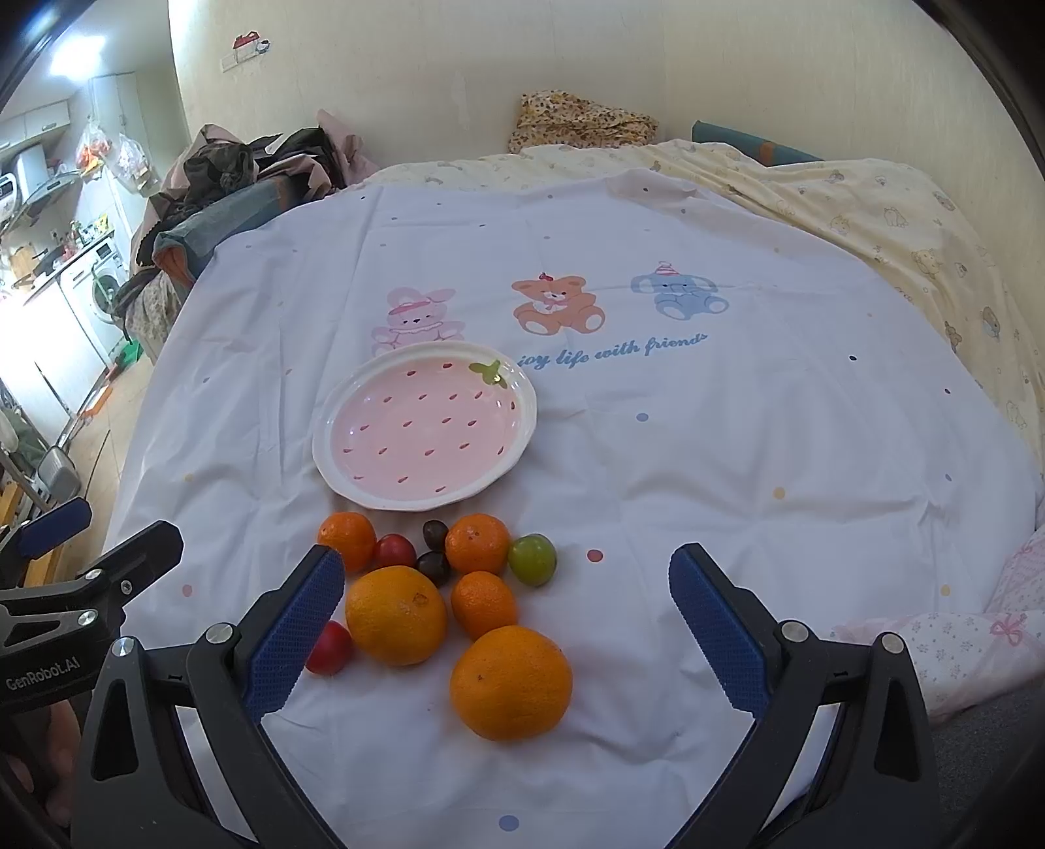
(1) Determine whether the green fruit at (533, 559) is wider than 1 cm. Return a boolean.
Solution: True
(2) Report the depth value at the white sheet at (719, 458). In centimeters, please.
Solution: About 29 cm
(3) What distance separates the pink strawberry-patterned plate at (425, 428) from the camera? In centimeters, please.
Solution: About 36 cm
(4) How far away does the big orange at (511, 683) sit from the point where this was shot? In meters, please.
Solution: About 0.16 m
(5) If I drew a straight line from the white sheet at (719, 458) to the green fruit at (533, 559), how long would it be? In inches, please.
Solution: About 7 in
